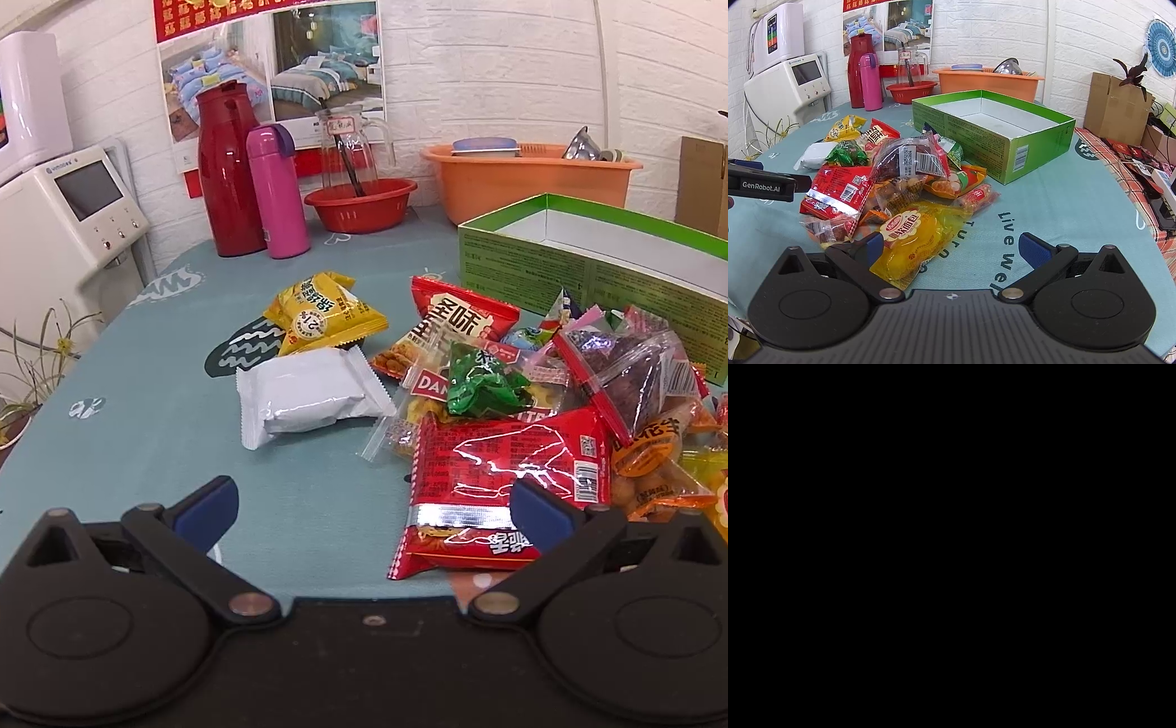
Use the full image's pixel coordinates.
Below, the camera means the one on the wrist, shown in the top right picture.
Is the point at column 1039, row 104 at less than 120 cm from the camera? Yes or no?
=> Yes
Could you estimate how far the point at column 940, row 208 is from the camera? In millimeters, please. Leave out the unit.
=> 190
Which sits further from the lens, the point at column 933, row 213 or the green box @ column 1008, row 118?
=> green box @ column 1008, row 118
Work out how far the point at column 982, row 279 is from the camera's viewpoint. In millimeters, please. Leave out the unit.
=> 166
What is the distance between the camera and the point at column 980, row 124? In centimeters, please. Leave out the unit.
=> 46.6
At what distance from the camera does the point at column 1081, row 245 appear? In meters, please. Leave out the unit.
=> 0.183
